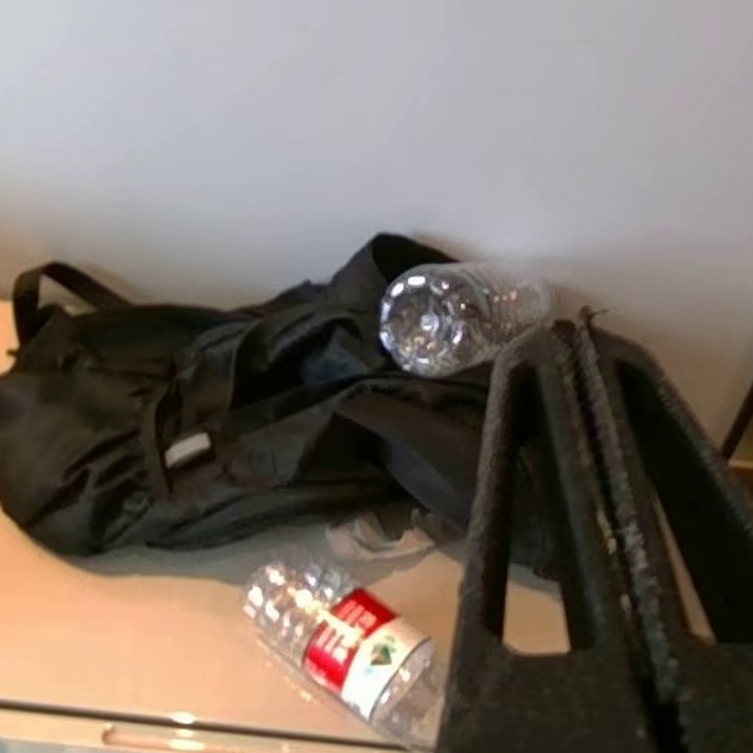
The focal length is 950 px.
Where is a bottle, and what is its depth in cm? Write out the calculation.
Pixel: (460, 308)
Endpoints: (467, 263), (467, 366)
Apparent span = 366 − 263 = 103 px
Actual span ≈ 6.6 cm
Depth = focal length × actual span / apparent span = 950 × 6.6 / 103 = 60.9 cm
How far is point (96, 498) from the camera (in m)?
0.631
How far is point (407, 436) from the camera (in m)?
0.606
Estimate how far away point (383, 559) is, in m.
0.677
